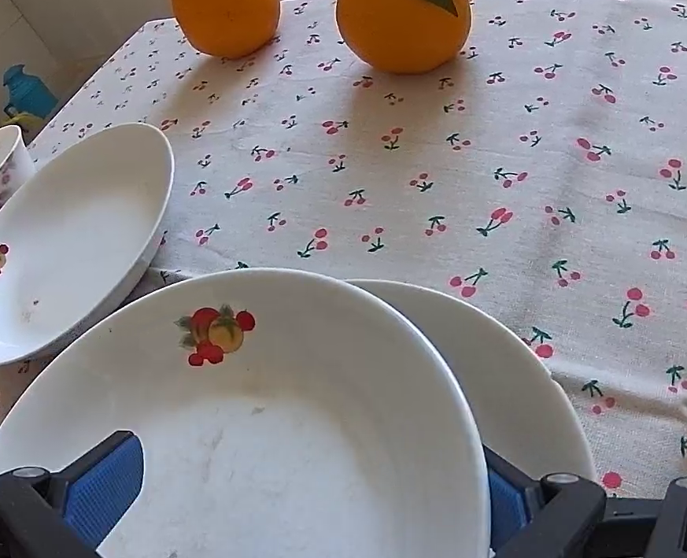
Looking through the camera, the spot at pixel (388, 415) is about fourteen centimetres away.
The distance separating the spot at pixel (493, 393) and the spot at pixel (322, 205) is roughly sixteen centimetres.
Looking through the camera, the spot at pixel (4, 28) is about one hundred sixty-four centimetres away.
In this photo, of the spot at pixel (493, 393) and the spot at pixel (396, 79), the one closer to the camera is the spot at pixel (493, 393).
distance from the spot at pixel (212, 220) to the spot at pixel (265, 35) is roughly nineteen centimetres
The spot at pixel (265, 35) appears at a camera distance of forty-three centimetres.
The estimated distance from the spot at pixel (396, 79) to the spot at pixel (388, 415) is twenty-six centimetres.
